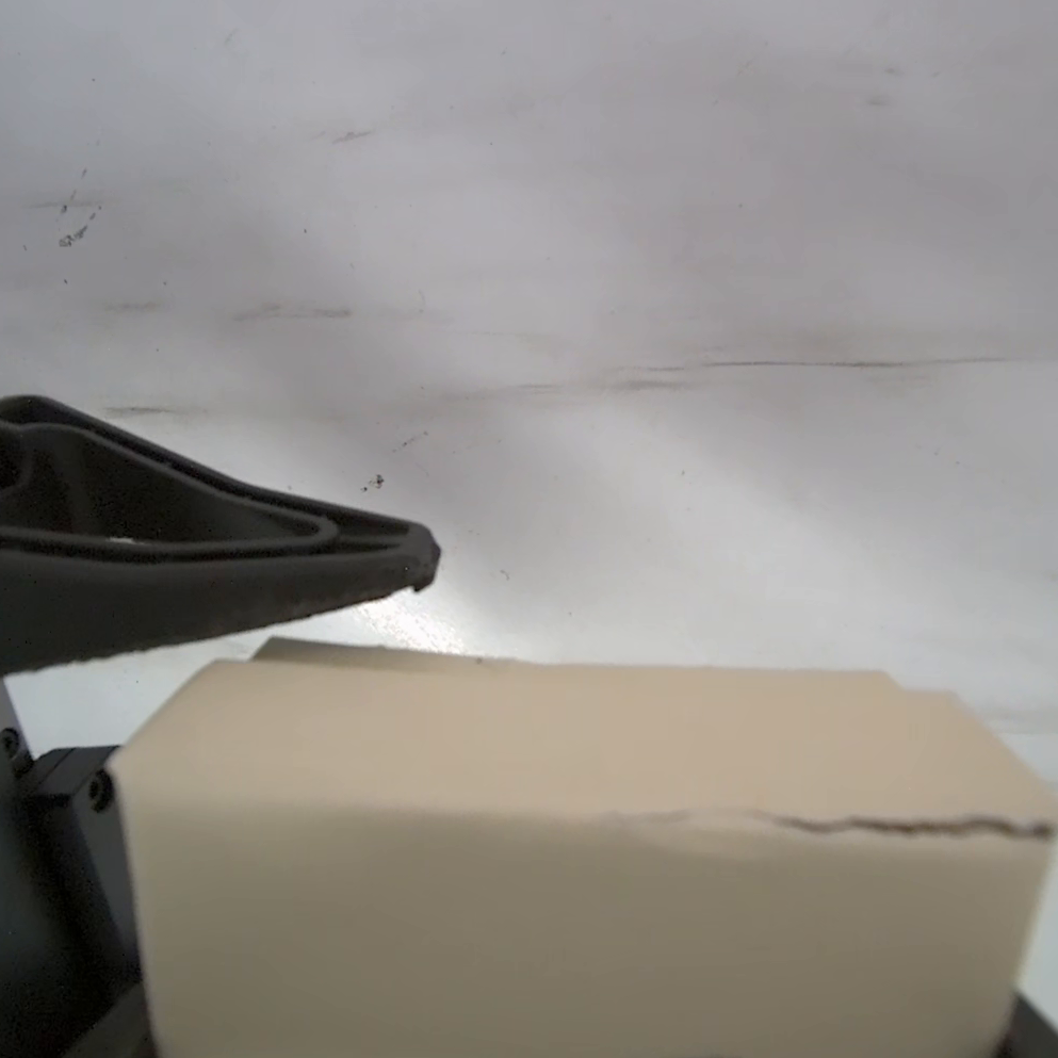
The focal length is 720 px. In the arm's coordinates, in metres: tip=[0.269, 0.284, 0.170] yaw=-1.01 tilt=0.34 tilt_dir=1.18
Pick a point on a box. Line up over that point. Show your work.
Box: at (583, 944)
Going straight down, the gripper lands at: (548, 980)
Gap right in the image ≈ 0.008 m
Gap up in the image ≈ 0.022 m
Image right, in the arm's axes = (cos(yaw), sin(yaw)) = (cos(-1.01), sin(-1.01)) = (0.532, -0.847)
Image up, in the arm's axes = (-sin(yaw), cos(yaw)) = (0.847, 0.532)
Move = gap right × image right + gap up × image up = 0.008 × (0.532, -0.847) + 0.022 × (0.847, 0.532) = (0.023, 0.005) m
Target = tip + move = (0.269, 0.284) + (0.023, 0.005) = (0.292, 0.289) m
Distance to move = √(0.023² + 0.005²) = 0.024 m
Lined up before moving (within 0.02 m)? 0.024 ≥ 0.02, so no
